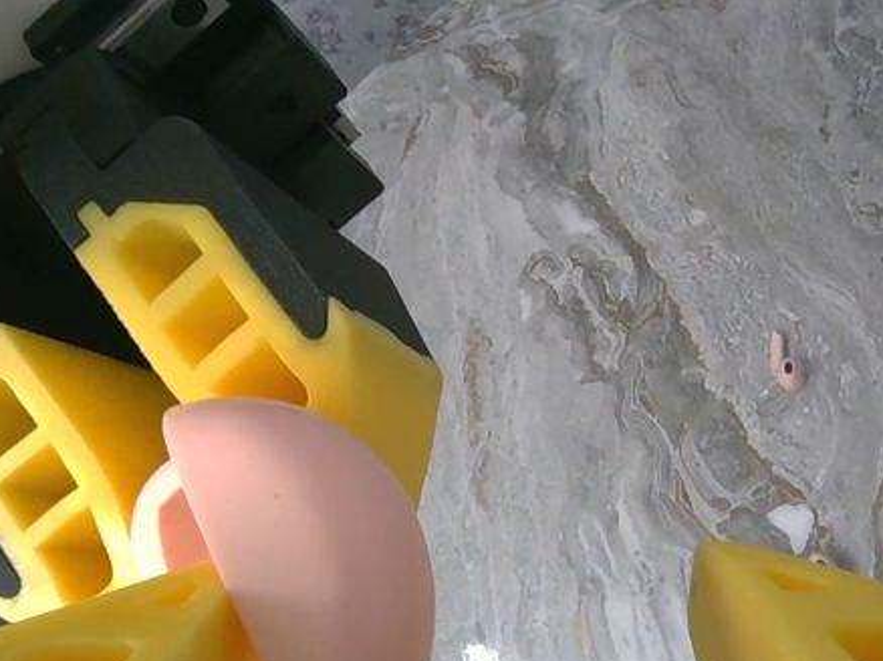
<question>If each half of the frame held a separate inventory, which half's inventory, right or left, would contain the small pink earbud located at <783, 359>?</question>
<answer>right</answer>
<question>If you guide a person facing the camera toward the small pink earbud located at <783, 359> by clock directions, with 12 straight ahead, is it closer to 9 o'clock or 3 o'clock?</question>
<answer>9 o'clock</answer>
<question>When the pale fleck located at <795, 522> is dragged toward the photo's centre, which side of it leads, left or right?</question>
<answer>left</answer>
